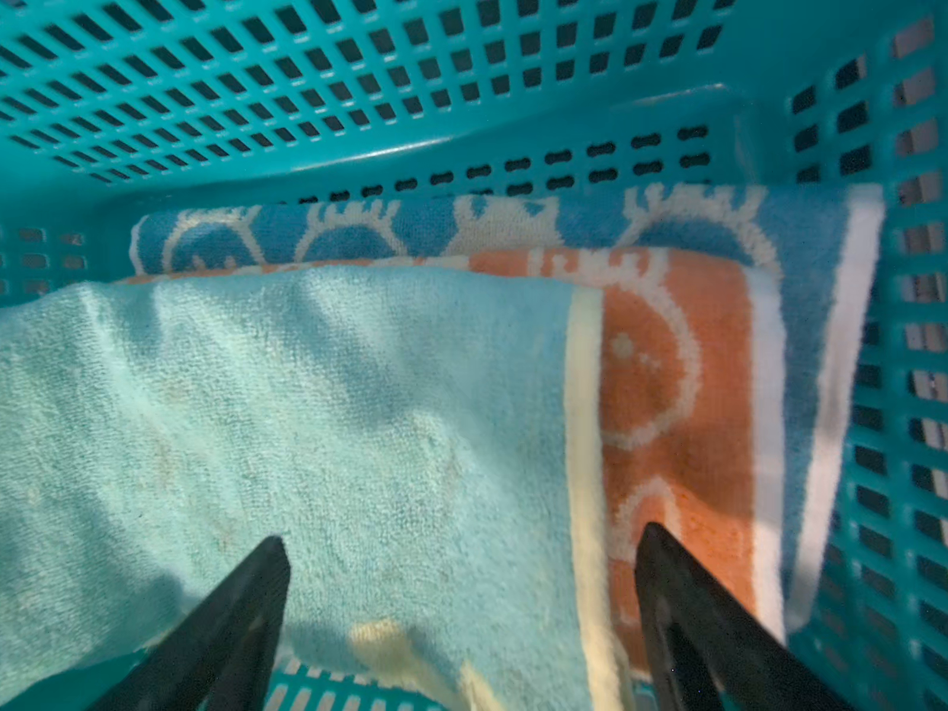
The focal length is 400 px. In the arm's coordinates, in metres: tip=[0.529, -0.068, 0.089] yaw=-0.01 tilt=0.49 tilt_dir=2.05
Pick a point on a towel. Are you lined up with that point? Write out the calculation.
Towel: at (803, 233)
Where the gripper would land: (458, 515)
Offset right in the image ~ 0.086 m
Offset up in the image ~ 0.073 m
Image right, in the arm's axes = (cos(yaw), sin(yaw)) = (cos(-0.01), sin(-0.01)) = (1.000, -0.010)
Image up, in the arm's axes = (-sin(yaw), cos(yaw)) = (0.010, 1.000)
Move = offset right * image right + offset up * image up = 0.086 * (1.000, -0.010) + 0.073 * (0.010, 1.000) = (0.087, 0.072) m
Target = tip + move = (0.529, -0.068) + (0.087, 0.072) = (0.616, 0.004) m
Distance to move = sqrt(0.087**2 + 0.072**2) = 0.113 m
Lined up (within 0.02 m)? 0.113 >= 0.02, so no
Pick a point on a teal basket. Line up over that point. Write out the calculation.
Teal basket: at (60, 117)
Where the gripper would land: (458, 515)
Offset right in the image ~ -0.138 m
Offset up in the image ~ 0.118 m
Image right, in the arm's axes = (cos(yaw), sin(yaw)) = (cos(-0.01), sin(-0.01)) = (1.000, -0.010)
Image up, in the arm's axes = (-sin(yaw), cos(yaw)) = (0.010, 1.000)
Move = offset right * image right + offset up * image up = -0.138 * (1.000, -0.010) + 0.118 * (0.010, 1.000) = (-0.137, 0.119) m
Target = tip + move = (0.529, -0.068) + (-0.137, 0.119) = (0.392, 0.051) m
Distance to move = sqrt((-0.137)**2 + 0.119**2) = 0.181 m
Lined up before moving (within 0.02 m)? 0.181 >= 0.02, so no
